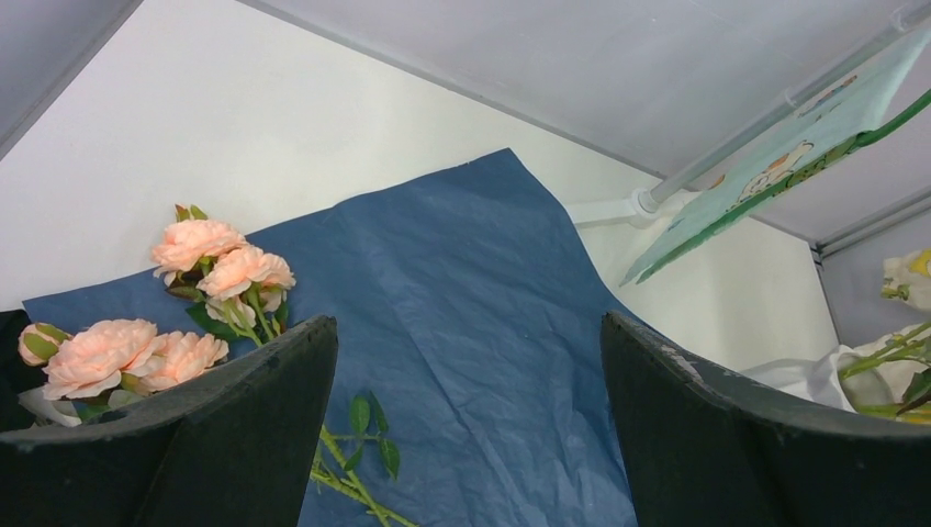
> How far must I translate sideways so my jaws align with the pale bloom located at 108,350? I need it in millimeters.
241 left
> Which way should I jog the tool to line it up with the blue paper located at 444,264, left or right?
left
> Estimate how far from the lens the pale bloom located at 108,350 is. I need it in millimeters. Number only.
313
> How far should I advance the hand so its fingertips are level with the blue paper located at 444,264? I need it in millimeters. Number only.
268
